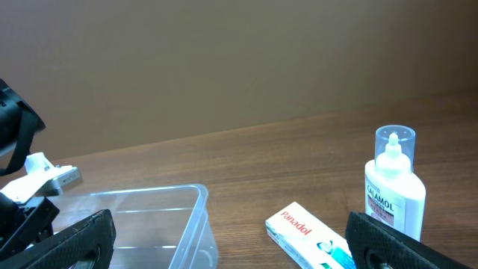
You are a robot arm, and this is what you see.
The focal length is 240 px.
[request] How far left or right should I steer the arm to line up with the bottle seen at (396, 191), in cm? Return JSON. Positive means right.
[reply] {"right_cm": 14.0}
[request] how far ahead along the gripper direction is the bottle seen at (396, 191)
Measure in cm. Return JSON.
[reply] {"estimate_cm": 10.0}
